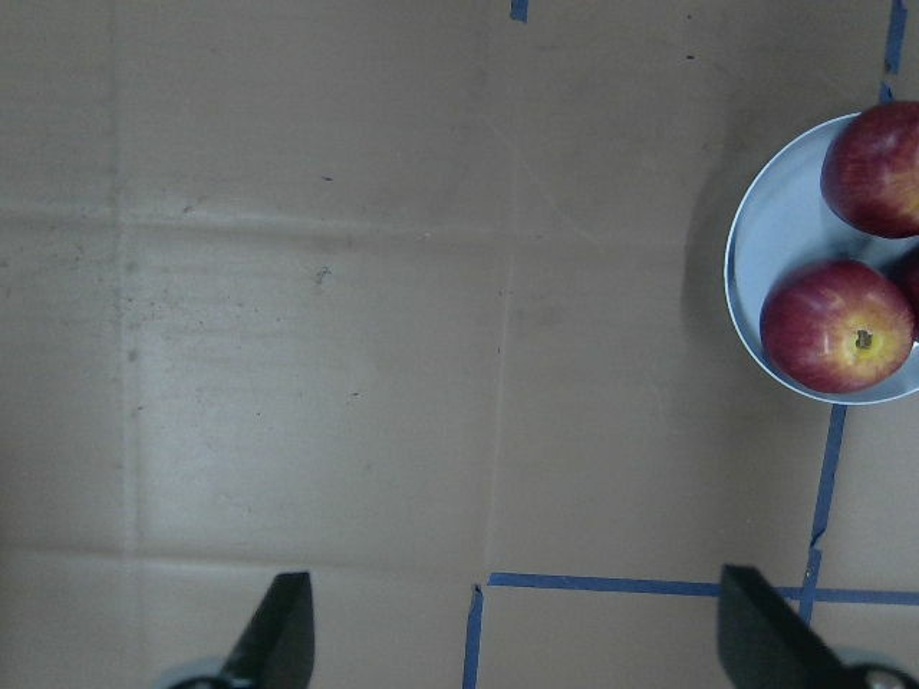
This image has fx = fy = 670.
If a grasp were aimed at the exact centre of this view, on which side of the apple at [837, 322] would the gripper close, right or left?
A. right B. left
B. left
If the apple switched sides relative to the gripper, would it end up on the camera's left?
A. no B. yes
B. yes
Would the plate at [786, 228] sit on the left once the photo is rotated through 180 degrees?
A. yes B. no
A. yes
